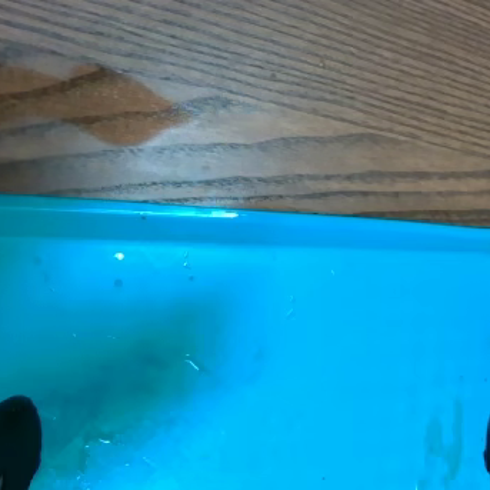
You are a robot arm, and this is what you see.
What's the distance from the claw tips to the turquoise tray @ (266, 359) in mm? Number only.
128
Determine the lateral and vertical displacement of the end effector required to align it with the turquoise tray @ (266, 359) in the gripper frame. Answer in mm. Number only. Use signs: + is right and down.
2, 69
